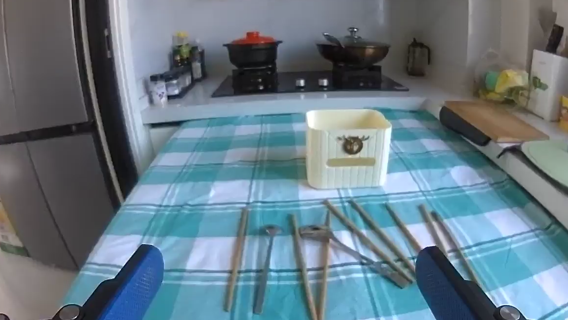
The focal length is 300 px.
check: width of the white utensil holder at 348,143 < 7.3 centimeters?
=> no
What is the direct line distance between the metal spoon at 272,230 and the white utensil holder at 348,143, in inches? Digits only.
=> 8.2
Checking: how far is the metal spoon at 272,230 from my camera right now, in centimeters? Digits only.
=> 48.0
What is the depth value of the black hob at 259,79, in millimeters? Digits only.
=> 1199
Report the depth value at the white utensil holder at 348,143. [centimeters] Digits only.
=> 54.6
